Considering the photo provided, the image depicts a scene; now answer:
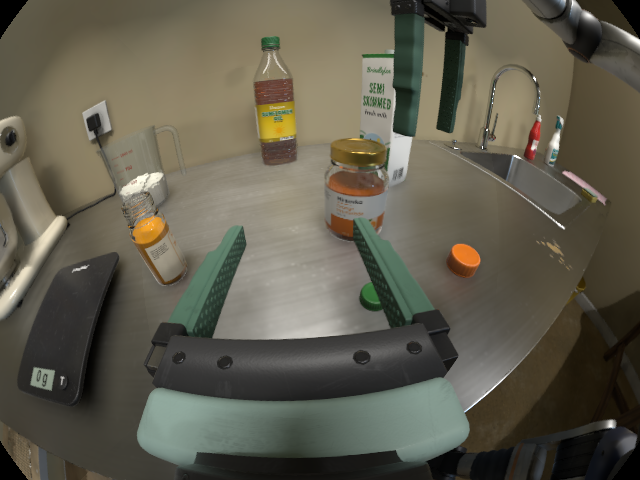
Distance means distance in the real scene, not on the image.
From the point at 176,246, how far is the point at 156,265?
1.21 inches

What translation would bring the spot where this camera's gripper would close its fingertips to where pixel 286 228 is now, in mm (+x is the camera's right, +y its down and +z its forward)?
(-27, -8, 121)

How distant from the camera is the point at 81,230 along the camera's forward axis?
0.31m

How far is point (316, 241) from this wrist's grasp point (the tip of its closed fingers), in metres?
0.10

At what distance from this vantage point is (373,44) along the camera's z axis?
43.6cm

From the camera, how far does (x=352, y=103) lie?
21.11 inches

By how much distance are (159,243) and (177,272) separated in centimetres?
4.2

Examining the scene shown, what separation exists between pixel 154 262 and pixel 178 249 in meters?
0.03

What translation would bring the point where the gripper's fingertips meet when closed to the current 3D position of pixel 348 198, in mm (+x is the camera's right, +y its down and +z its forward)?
(44, -35, 58)

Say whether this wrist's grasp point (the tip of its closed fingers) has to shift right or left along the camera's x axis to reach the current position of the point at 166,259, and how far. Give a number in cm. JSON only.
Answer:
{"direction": "left", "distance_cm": 13.9}

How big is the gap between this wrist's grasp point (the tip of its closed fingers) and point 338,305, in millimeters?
79

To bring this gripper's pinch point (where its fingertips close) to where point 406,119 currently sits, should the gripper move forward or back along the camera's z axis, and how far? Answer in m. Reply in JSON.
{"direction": "back", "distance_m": 0.021}

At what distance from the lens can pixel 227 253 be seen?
12.5 centimetres

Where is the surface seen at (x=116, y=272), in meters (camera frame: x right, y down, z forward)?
(-0.280, 0.045, 0.223)

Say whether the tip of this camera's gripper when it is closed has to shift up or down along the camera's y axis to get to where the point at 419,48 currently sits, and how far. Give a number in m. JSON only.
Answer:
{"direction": "up", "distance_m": 0.128}

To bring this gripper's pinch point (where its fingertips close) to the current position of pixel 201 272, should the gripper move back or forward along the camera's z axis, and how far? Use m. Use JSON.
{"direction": "back", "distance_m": 0.061}

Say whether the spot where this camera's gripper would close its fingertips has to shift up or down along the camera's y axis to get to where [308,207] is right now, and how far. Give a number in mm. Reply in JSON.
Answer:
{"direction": "up", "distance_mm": 41}

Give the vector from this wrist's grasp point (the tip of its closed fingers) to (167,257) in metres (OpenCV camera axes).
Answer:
(-0.138, 0.024, 0.027)

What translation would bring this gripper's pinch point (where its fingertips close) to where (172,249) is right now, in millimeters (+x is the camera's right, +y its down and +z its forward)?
(-135, 16, 32)

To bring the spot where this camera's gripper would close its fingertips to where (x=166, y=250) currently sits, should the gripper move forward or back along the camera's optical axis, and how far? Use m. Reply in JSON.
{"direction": "forward", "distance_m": 0.024}
